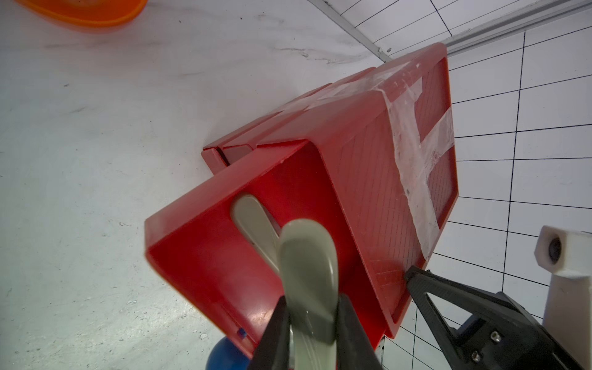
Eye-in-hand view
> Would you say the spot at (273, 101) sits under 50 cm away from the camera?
yes
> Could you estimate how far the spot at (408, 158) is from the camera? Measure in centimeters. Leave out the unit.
17.8
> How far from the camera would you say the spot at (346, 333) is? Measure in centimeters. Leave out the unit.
7.1
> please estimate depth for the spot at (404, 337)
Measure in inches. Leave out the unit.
23.2
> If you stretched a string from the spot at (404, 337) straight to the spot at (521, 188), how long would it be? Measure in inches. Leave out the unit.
18.1
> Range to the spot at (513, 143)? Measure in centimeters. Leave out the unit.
42.8
